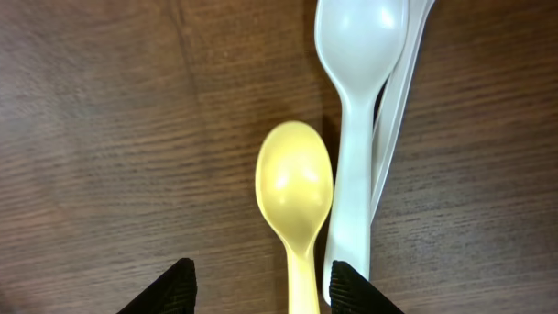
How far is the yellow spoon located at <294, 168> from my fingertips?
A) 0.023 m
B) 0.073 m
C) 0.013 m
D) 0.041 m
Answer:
D) 0.041 m
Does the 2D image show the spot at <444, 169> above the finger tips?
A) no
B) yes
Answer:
B) yes
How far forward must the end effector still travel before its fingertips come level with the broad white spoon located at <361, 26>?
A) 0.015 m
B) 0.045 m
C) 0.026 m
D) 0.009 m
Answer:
B) 0.045 m
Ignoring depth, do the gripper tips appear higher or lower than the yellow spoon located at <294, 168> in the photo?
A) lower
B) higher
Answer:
A) lower
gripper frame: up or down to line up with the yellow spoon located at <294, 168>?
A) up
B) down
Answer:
A) up
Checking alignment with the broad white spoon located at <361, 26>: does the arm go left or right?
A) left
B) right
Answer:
B) right
